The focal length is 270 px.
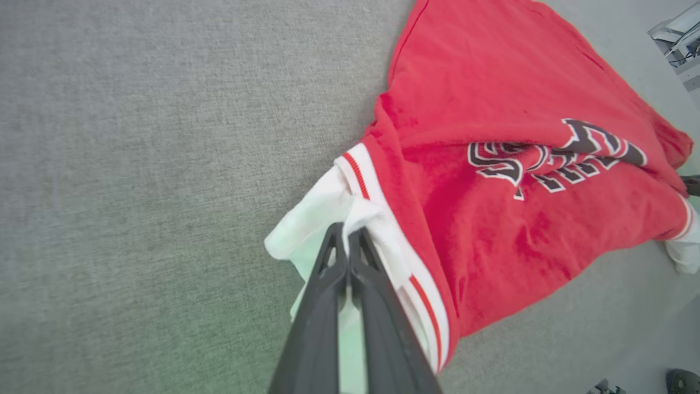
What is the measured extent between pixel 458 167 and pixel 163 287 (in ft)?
0.539

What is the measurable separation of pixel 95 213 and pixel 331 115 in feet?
0.391

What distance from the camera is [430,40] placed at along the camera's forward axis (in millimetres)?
193

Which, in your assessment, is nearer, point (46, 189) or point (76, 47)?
point (46, 189)

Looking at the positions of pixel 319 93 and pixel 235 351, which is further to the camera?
pixel 319 93

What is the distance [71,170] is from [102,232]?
0.032 metres

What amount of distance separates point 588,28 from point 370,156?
36.8 cm

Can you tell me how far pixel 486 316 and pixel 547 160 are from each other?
0.369 ft

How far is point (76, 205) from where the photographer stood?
109mm

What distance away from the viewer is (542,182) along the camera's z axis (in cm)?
18.2

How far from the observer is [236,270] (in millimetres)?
120

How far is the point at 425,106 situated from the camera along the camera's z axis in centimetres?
17.2

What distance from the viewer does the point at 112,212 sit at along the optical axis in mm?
112

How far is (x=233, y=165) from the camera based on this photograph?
0.132m

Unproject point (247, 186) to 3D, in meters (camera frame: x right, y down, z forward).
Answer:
(-0.049, -0.001, 0.131)

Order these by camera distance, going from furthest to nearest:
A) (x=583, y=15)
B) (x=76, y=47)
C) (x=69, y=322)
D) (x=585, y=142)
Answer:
1. (x=583, y=15)
2. (x=585, y=142)
3. (x=76, y=47)
4. (x=69, y=322)

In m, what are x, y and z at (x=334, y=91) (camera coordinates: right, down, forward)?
(-0.008, -0.059, 0.162)

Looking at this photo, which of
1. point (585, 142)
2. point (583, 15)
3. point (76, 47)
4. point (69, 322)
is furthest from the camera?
point (583, 15)

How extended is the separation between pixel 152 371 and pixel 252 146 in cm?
10.5

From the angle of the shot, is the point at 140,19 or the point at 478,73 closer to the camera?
the point at 140,19

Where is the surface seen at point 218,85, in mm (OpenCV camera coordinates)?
(-69, -56, 144)

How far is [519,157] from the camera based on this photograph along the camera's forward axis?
0.555 feet

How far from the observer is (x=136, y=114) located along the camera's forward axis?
0.418 feet
